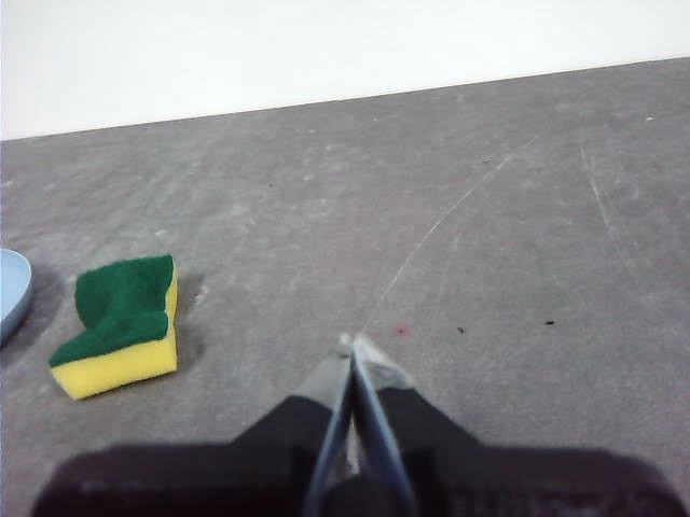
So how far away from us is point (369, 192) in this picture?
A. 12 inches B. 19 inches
B
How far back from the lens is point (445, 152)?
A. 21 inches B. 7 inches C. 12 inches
A
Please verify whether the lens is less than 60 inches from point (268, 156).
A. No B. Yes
B
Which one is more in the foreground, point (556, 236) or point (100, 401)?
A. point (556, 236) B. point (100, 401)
B
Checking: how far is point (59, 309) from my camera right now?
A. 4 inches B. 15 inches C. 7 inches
B
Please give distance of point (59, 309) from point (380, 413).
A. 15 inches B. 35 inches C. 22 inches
A
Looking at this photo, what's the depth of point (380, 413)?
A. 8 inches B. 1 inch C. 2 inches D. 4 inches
D
